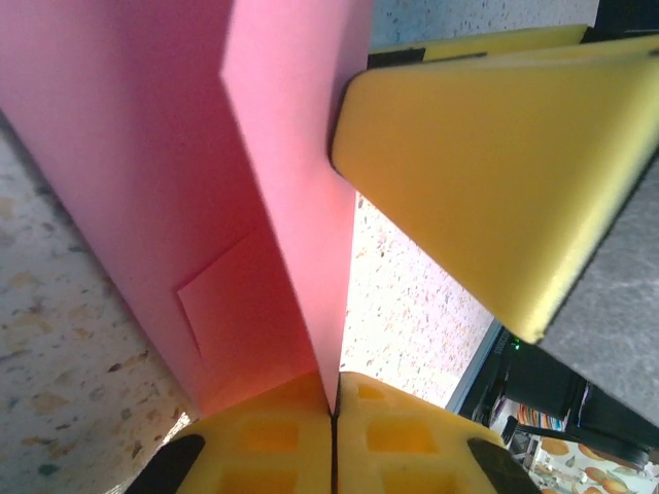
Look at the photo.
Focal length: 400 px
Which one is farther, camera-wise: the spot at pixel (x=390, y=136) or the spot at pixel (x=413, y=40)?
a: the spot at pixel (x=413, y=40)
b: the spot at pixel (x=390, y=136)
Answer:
a
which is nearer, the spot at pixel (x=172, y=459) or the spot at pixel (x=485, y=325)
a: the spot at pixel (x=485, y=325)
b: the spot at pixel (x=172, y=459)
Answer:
b
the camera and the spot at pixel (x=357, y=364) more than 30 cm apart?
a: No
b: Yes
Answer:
a
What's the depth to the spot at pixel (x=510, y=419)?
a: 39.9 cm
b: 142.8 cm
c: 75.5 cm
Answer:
a
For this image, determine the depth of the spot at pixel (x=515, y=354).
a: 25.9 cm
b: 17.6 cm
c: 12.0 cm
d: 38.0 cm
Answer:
d
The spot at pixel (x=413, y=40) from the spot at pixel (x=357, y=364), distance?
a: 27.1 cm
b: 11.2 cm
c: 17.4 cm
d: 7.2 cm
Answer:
b
